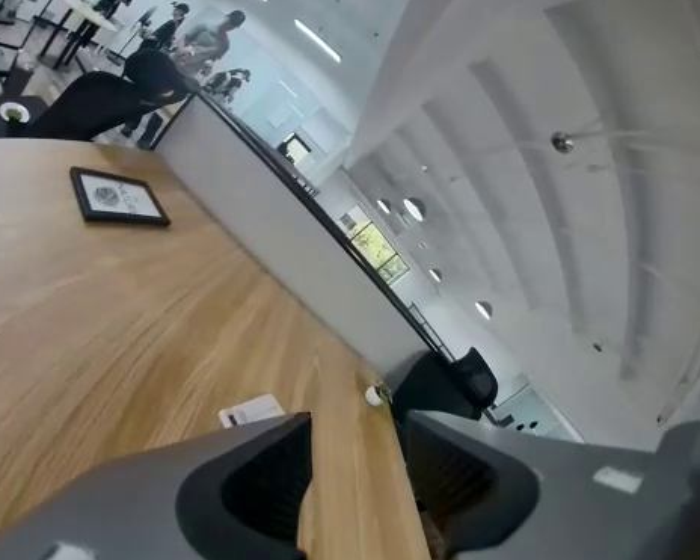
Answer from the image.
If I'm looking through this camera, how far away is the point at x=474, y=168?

3830 millimeters from the camera.

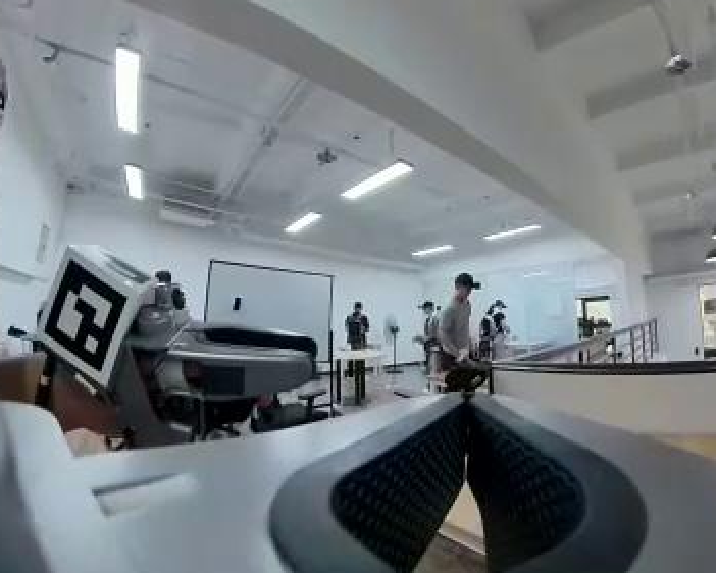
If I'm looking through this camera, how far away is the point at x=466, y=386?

1487 millimeters from the camera.

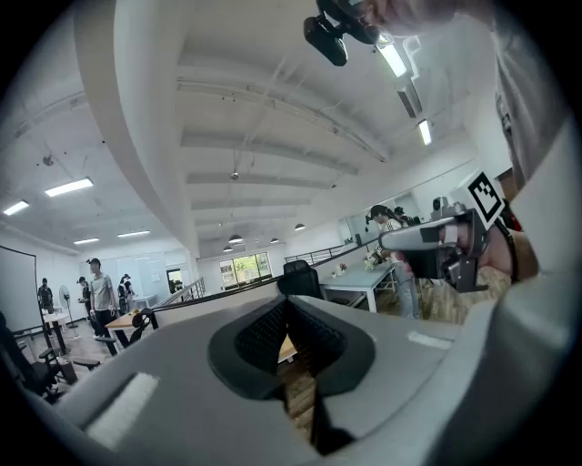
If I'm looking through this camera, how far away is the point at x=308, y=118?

2031 millimeters from the camera.

